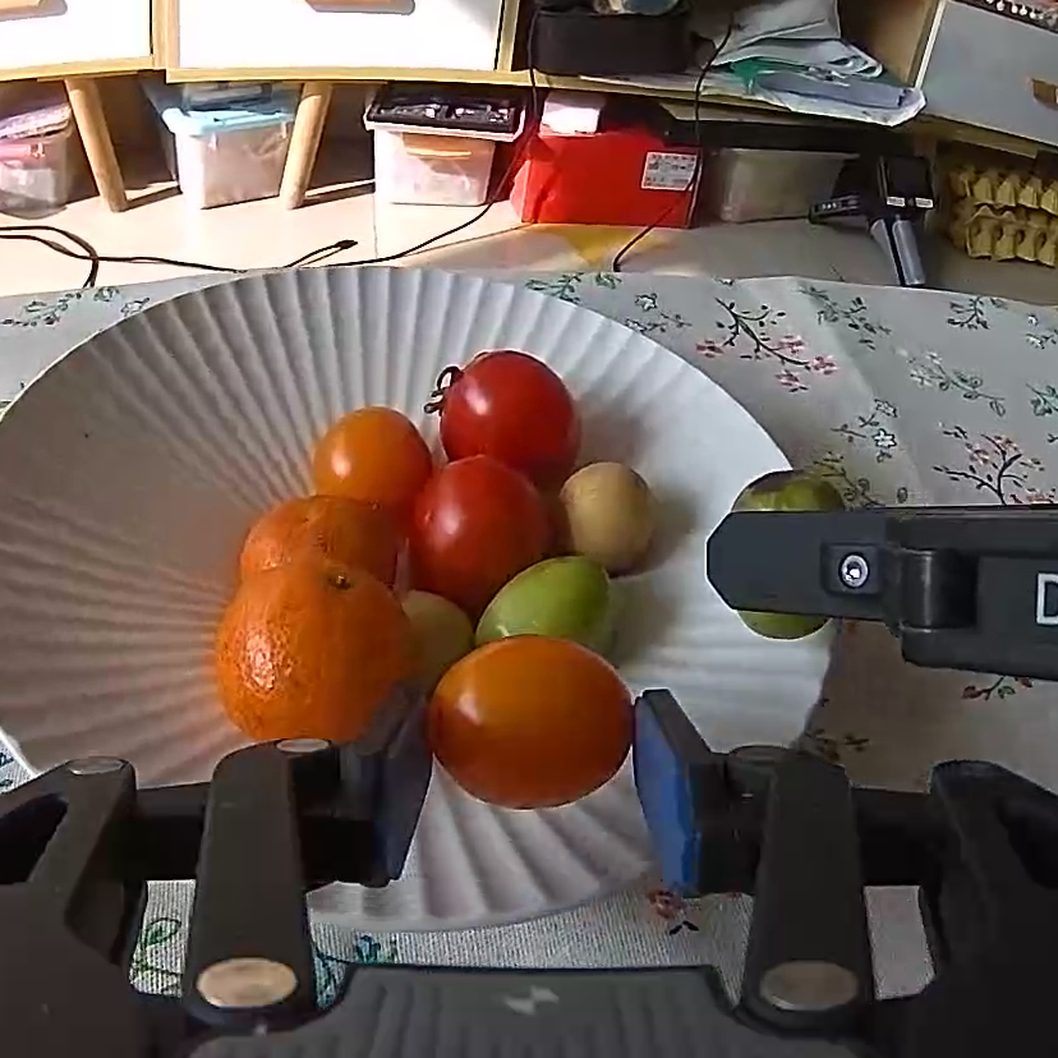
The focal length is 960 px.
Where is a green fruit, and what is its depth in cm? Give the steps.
Pixel: (561, 597)
Edge pixels: (495, 599), (613, 605)
Span in the image = √((613 - 495)² + (605 - 599)²) = 118 px
Real span ≈ 2.6 cm
Depth = focal length × real span / span in the image = 960 × 2.6 / 118 = 21.2 cm
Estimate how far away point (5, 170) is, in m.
0.996
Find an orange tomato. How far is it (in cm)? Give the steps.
Pixel: (533, 723)
Edge pixels: (529, 636), (529, 808)
Span in the image = 808 - 636 = 172 px
Real span ≈ 2.6 cm
Depth = focal length × real span / span in the image = 960 × 2.6 / 172 = 14.5 cm
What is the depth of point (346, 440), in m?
0.241
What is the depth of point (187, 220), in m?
1.065
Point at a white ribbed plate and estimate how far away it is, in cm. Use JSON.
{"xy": [114, 493], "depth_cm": 22.5}
